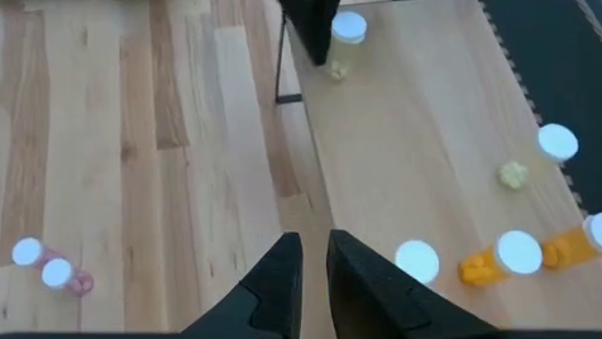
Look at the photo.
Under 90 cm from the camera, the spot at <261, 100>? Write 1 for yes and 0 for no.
1
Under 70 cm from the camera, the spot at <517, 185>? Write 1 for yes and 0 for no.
1
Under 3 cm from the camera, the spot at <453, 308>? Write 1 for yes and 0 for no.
0
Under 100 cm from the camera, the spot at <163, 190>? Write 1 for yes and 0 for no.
1
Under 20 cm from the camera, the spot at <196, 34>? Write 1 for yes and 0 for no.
0
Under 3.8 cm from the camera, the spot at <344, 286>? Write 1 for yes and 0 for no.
0
